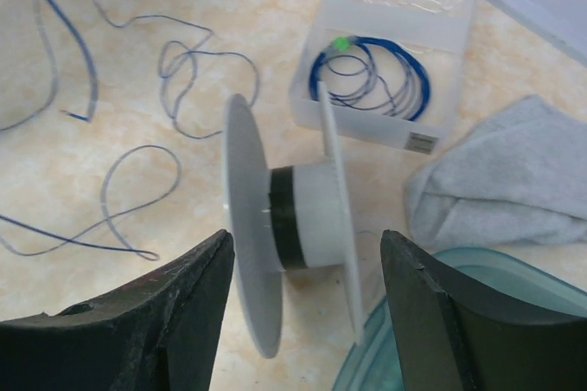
Which direction on screen, down or up, brings the white box seen at column 391, row 18 to the spool? Return JSON. Answer: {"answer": "down"}
is the spool on the left of the claw? Return JSON. Answer: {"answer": true}
Seen from the wrist camera, is moving the spool toward the grey towel seen at column 541, row 181 a move to the right or to the left? Return JSON. Answer: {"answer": "right"}
Pretend the robot grabs the white box seen at column 391, row 18 and brings it to the grey towel seen at column 541, row 181. Does the gripper carry it left or right in the frame? Return JSON. Answer: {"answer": "right"}
Relative to where the white box seen at column 391, row 18 is, is the spool closer to the lens or farther from it? Return JSON. Answer: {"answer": "closer"}
in the photo, does the white box seen at column 391, row 18 have to go down or up to get to the grey towel seen at column 541, row 181? Return JSON. Answer: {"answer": "down"}
In the direction the gripper is pointing, would moving 80 mm leave the fingertips short of the grey towel seen at column 541, row 181? Return JSON. Answer: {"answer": true}
